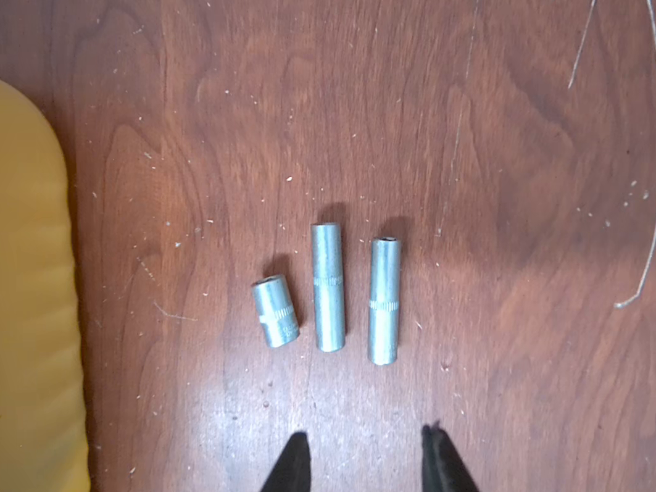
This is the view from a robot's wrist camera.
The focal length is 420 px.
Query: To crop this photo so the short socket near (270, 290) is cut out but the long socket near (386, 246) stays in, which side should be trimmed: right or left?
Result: left
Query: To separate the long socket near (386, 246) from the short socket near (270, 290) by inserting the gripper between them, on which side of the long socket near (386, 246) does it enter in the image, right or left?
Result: left
